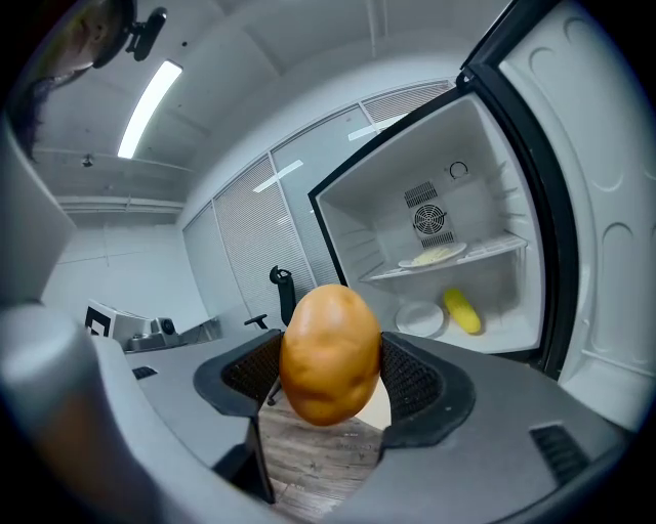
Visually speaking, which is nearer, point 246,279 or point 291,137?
point 291,137

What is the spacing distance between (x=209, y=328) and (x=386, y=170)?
322.3 cm

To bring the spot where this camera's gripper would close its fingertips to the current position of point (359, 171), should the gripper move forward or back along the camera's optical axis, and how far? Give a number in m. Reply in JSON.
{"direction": "forward", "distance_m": 0.180}

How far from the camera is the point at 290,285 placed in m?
1.25

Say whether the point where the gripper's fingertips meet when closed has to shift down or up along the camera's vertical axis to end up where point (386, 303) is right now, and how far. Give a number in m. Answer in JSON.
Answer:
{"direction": "down", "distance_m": 0.081}

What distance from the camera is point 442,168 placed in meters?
0.31

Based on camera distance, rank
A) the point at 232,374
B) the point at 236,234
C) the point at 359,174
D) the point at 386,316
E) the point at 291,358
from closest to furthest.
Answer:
the point at 232,374
the point at 291,358
the point at 359,174
the point at 386,316
the point at 236,234

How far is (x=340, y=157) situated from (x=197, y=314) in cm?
309.4

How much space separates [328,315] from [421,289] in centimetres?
44.5

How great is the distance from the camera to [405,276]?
45.6cm

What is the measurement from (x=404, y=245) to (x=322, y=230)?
0.836 feet

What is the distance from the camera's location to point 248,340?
0.07 meters

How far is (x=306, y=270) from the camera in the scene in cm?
151.2

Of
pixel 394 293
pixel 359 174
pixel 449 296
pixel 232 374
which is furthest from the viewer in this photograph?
pixel 394 293

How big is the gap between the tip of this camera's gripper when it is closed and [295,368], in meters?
0.04

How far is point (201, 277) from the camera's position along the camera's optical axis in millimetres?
2119

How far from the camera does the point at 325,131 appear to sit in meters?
1.27

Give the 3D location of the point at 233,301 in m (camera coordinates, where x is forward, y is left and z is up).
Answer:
(1.928, 1.346, -0.591)

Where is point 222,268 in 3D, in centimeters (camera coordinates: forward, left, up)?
(189.6, 147.1, -13.0)

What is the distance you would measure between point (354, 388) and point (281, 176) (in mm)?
1755

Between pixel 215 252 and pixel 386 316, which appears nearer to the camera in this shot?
pixel 386 316

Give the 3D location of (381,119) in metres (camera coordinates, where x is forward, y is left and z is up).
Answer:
(1.103, -0.485, 1.301)

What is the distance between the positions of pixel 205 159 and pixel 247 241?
167.1 centimetres

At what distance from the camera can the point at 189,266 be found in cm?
218.5

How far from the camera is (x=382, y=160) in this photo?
0.26m

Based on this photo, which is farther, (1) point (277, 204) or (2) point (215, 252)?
(2) point (215, 252)

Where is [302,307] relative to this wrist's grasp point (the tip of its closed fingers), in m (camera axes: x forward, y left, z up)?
(-0.015, 0.009, 0.023)
